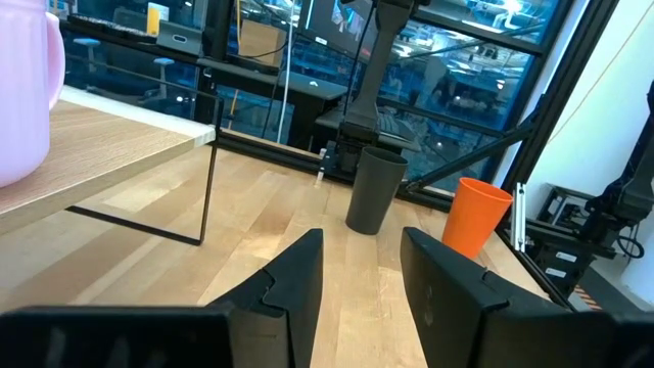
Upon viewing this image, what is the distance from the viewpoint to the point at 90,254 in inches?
13.56

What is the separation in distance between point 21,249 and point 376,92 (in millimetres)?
618

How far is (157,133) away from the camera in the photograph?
295 millimetres

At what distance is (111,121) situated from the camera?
0.953 ft

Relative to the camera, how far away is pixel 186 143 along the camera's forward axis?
29.5 cm

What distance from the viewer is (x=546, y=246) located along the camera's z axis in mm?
806

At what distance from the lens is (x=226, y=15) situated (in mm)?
1199

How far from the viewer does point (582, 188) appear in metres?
2.996

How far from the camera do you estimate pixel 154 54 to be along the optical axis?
2.003 m

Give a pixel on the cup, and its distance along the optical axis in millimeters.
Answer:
(479, 216), 528 millimeters

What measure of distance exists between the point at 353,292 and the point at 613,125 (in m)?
3.425

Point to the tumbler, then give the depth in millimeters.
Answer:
(373,189), 527 millimeters

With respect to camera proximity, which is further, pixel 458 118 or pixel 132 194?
pixel 458 118

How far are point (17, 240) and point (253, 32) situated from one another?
3.793 ft

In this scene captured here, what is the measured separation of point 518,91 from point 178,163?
4.171 m

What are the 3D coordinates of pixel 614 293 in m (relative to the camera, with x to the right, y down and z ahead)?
(2.215, 0.825, 2.546)

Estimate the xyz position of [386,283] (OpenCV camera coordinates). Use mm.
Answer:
(77, 129, 446)

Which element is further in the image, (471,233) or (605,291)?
(605,291)

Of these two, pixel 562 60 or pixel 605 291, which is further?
pixel 605 291
